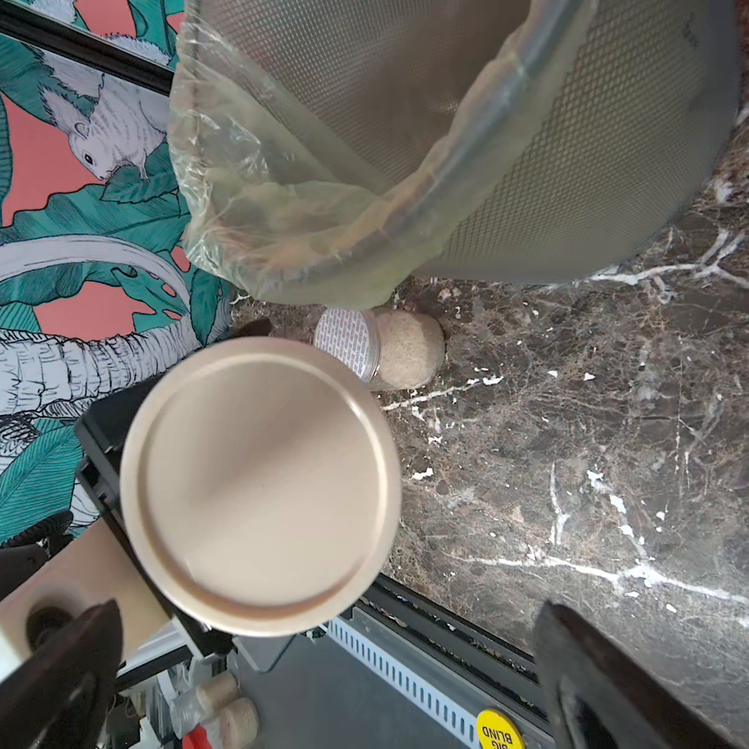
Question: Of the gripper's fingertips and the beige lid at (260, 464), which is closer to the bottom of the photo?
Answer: The gripper's fingertips are nearer the bottom of the photo than the beige lid at (260, 464).

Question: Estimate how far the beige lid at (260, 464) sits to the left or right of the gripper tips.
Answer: It's 1.9cm left.

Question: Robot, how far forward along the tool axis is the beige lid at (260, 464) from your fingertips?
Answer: Something like 3.7cm.

